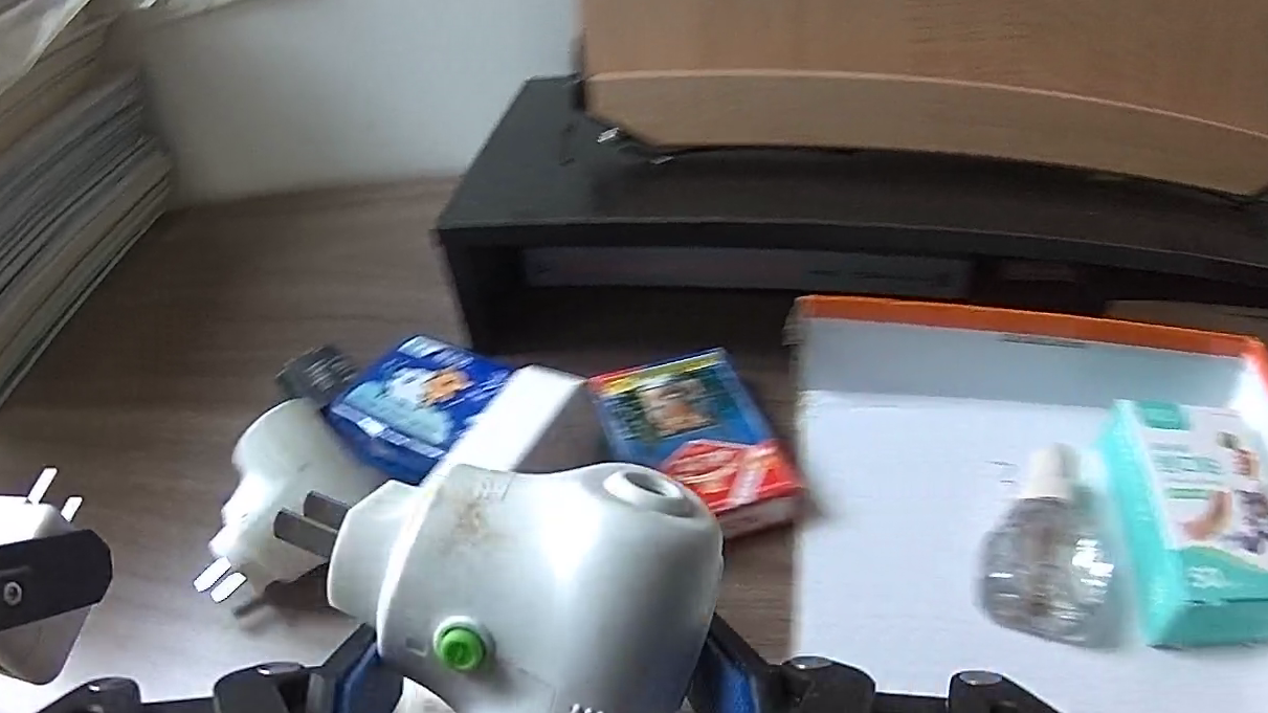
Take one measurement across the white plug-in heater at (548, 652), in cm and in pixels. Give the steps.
Real size ≈ 4.8 cm
Edge pixels: (379, 652), (699, 652)
Size in the image = 699 - 379 = 320 px
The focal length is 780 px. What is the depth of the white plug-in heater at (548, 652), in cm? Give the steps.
Depth = focal length · real size / size in the image = 780 · 4.8 / 320 = 11.7 cm
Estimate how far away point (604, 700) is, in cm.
10.5
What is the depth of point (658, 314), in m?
0.391
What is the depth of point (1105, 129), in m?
0.273
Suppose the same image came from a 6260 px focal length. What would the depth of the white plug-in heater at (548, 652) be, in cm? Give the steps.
Depth = focal length · real size / size in the image = 6260 · 4.8 / 320 = 93.9 cm
